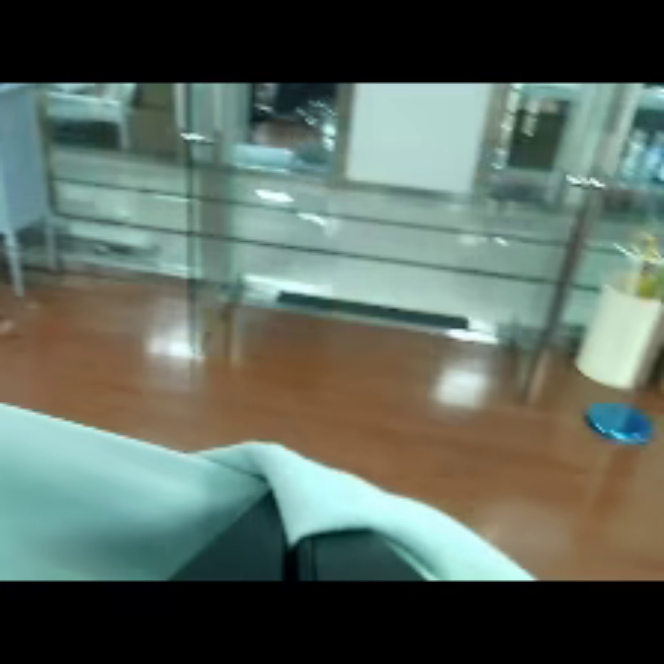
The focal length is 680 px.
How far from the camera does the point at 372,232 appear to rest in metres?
1.281

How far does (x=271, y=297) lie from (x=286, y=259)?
3.61 inches

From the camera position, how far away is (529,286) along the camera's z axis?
4.104ft

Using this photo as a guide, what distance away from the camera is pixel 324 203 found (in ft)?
4.161

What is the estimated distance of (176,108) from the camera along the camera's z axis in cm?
121.2

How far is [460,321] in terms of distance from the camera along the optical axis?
4.347 feet

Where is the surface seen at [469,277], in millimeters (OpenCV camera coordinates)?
(341, -173, 1277)

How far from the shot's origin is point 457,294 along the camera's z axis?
130.2 centimetres

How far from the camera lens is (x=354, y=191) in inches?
48.86

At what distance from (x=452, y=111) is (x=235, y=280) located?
524 mm

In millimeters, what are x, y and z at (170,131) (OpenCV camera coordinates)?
(-215, -433, 1241)

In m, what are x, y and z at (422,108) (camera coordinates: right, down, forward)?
(0.224, -0.435, 1.134)

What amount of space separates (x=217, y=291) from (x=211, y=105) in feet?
1.201

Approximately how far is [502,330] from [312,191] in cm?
45.2

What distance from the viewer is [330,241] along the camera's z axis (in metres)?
1.309

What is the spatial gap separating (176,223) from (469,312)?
0.601 metres

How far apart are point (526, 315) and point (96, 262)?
877 mm

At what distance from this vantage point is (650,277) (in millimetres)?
1150
